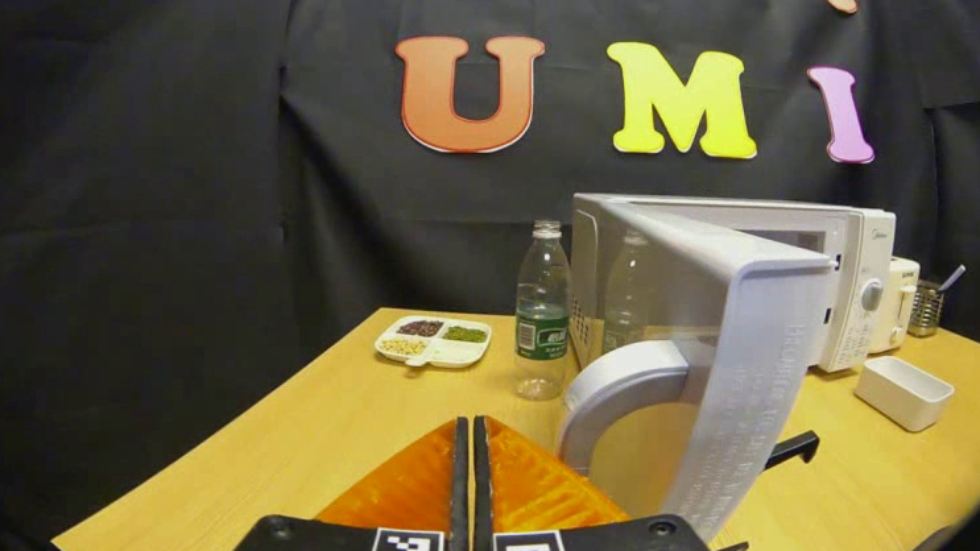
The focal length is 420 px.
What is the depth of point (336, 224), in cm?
84.2
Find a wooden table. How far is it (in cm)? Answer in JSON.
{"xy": [304, 429], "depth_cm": 34.4}
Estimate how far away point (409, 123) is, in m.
0.813
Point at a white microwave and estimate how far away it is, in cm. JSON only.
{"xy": [839, 249], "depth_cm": 36.5}
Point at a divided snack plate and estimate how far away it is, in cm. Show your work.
Position in the image: (429, 331)
Endpoints: (375, 340), (487, 344)
Size in pixels = √((487 − 375)² + (344 − 340)²) = 112 px
True size ≈ 15.7 cm
Depth = focal length × true size / size in pixels = 420 × 15.7 / 112 = 58.9 cm
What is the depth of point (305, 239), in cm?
82.8
